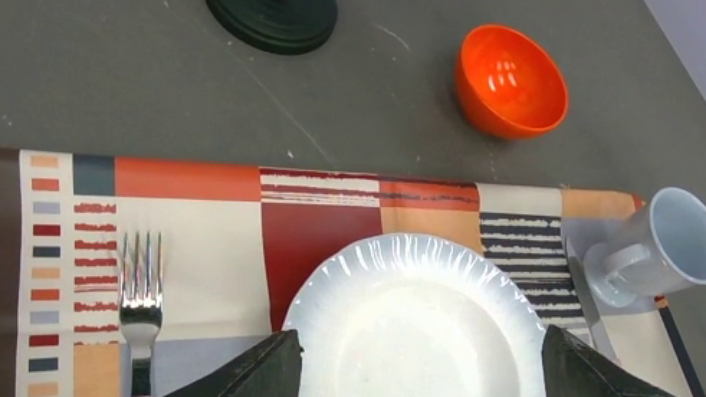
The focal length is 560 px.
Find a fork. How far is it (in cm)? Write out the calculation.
Location: (141, 271)
Opposite edges: (120, 321), (161, 321)
Size in pixels = 161 - 120 = 41 px
True size ≈ 2.4 cm
Distance from the camera = focal length * true size / size in pixels = 560 * 2.4 / 41 = 32.8 cm
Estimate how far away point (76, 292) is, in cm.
33.5
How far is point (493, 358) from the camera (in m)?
0.42
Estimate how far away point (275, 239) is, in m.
0.40
